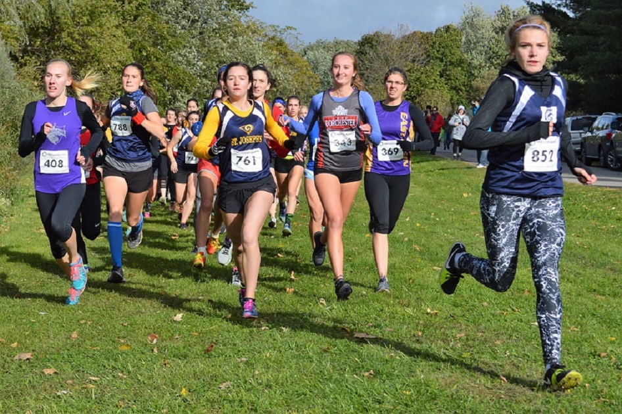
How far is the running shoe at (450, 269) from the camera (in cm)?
475.0
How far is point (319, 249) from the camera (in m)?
7.004
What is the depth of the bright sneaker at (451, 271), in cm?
475.0
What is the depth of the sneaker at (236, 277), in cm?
741.5
